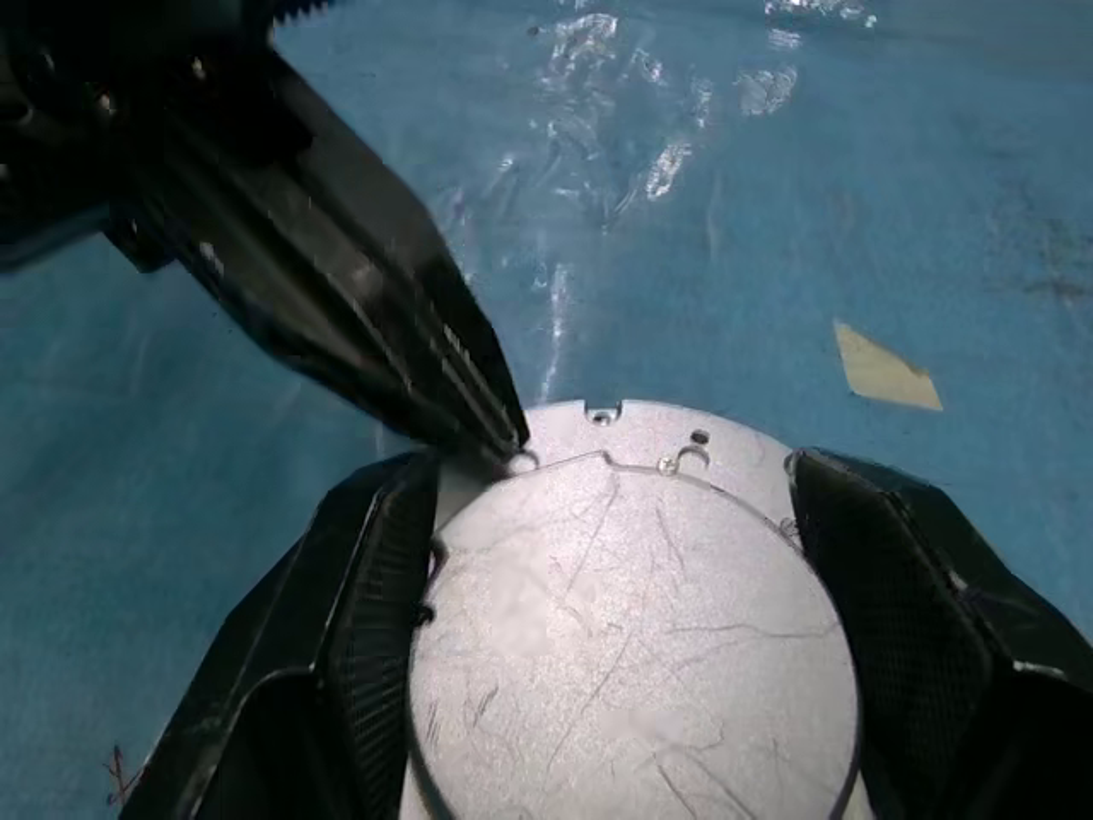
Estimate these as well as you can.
<question>In this picture, how far from the camera is the small tan scrap at (888, 373)? No need to be exact.</question>
<answer>About 16 cm.</answer>
